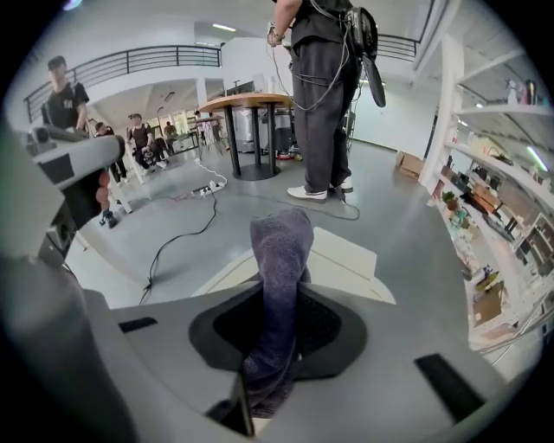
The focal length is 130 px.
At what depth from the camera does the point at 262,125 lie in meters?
1.674

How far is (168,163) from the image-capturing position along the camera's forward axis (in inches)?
99.08

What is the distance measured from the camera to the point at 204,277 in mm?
512

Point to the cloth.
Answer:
(281,247)

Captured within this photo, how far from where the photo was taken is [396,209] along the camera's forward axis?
878 mm

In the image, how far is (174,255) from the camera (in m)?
0.593

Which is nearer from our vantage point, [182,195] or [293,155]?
[182,195]

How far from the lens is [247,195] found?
104.9cm

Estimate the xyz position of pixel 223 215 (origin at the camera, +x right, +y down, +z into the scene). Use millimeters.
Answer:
(-374, -16, 861)

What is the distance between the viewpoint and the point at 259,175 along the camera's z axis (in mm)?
1376

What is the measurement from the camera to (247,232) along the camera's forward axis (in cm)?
73.6

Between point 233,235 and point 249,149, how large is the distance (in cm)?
196.3

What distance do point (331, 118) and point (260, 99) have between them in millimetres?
561

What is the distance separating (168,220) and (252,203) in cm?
67.3

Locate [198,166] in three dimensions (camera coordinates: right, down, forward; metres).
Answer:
(-1.297, -0.830, 1.867)

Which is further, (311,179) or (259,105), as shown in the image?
(259,105)

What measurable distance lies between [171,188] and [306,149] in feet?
5.075

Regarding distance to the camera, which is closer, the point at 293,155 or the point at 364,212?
the point at 364,212
